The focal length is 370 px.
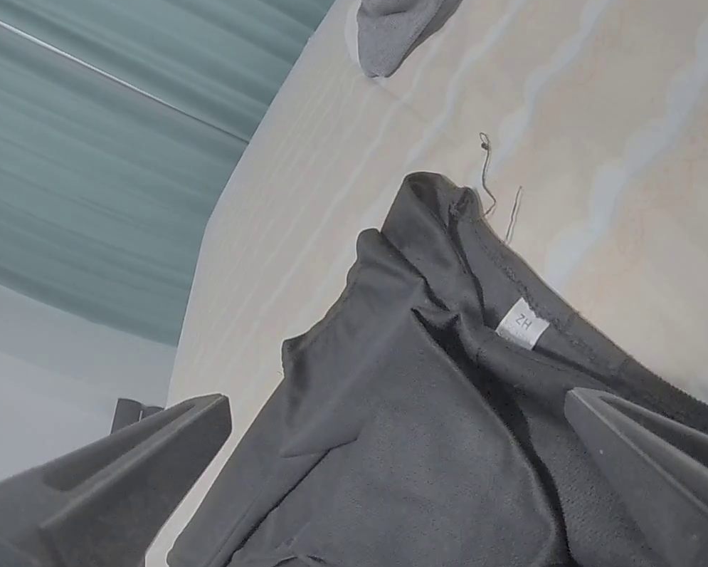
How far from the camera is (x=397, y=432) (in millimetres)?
168

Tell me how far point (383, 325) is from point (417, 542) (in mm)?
109

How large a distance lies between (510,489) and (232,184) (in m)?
1.343

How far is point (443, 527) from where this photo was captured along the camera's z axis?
13.5 cm

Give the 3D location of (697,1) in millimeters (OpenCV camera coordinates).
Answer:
(149, -116, 88)

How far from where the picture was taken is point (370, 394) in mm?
193

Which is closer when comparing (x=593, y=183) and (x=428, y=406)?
(x=593, y=183)

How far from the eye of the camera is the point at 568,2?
15.5cm

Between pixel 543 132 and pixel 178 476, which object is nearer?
pixel 178 476

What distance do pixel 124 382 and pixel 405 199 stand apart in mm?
2548

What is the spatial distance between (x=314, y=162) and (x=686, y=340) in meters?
0.447

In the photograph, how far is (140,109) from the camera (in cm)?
142.9

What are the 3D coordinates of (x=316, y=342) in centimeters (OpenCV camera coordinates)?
(-2.7, 4.3, 27.0)

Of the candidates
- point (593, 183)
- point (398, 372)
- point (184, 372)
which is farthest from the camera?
point (184, 372)

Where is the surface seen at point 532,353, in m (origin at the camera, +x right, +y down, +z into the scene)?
(0.068, 0.029, 0.134)

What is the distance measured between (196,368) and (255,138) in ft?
2.715

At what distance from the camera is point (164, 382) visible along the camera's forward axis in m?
2.310

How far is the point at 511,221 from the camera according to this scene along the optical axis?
0.540 ft

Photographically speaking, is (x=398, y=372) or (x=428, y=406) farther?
(x=398, y=372)

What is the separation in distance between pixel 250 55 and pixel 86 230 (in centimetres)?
132.9

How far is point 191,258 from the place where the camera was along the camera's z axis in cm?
203.9

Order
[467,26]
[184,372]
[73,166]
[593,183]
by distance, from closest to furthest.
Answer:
[593,183] → [467,26] → [184,372] → [73,166]

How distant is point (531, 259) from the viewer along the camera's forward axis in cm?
15.0
